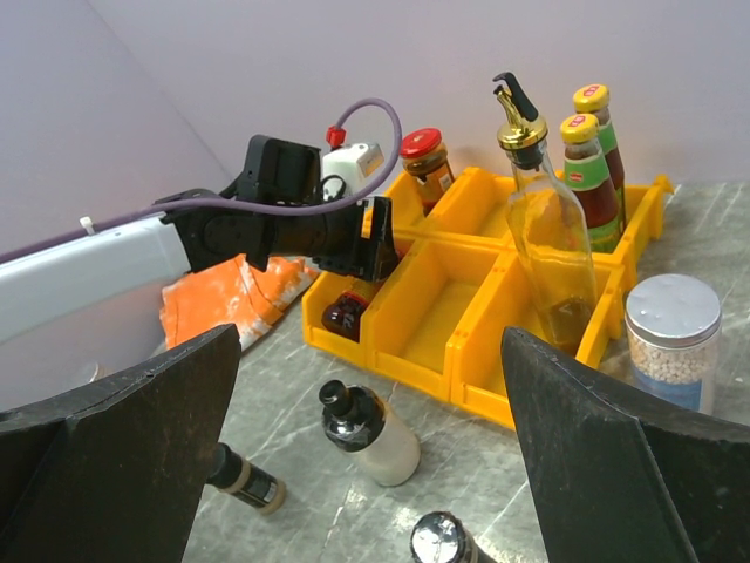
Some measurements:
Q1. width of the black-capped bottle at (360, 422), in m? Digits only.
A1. 0.058

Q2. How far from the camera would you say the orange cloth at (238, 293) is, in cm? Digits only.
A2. 77.7

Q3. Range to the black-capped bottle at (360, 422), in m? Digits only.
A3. 0.409

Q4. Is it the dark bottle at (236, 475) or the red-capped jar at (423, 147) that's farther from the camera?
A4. red-capped jar

